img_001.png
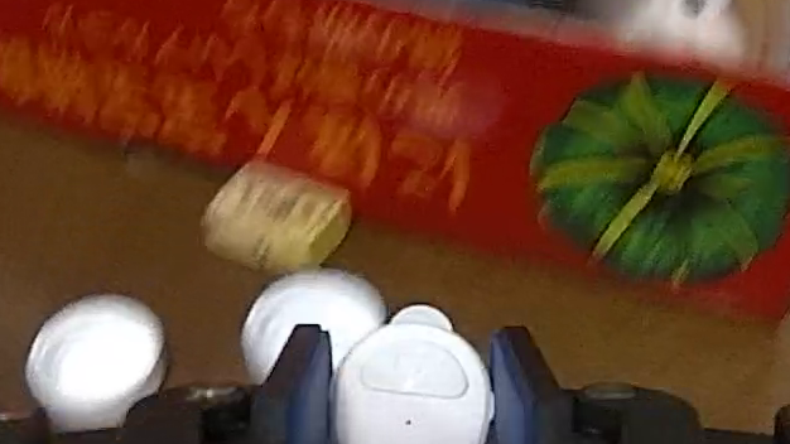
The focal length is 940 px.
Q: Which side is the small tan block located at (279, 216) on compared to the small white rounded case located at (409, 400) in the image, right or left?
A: Left
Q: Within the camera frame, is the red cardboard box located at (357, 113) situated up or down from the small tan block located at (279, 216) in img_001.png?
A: Up
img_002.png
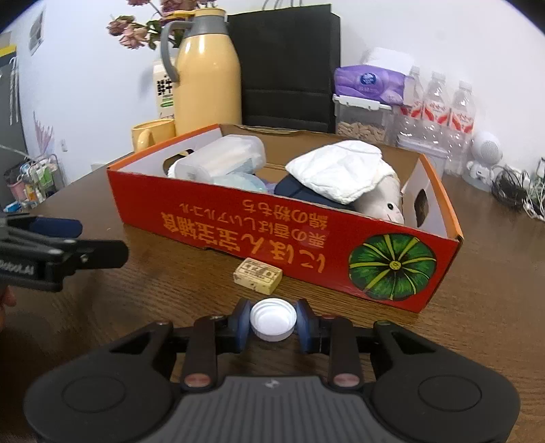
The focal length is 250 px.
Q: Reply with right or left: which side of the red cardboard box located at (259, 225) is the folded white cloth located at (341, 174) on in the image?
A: Right
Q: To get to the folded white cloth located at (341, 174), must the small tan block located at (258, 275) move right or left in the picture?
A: Right
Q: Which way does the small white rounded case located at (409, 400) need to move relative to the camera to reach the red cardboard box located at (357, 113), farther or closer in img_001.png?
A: Farther
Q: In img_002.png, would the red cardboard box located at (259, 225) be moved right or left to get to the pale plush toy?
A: Right
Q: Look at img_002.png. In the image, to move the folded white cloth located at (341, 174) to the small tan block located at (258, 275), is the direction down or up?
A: Down
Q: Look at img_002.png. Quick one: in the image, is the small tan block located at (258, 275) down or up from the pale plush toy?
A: Down
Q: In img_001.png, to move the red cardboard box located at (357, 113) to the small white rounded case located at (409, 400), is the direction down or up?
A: Down
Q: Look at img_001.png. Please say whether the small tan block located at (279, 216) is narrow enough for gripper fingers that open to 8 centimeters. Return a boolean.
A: True
